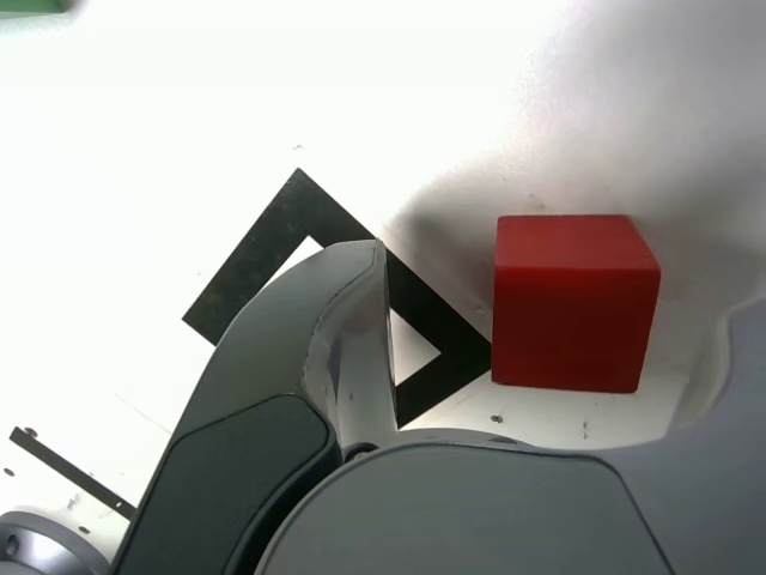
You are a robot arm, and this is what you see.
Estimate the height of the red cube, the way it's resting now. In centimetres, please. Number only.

4.3

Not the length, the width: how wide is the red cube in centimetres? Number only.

3.8

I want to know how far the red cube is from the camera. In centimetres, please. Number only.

11.8

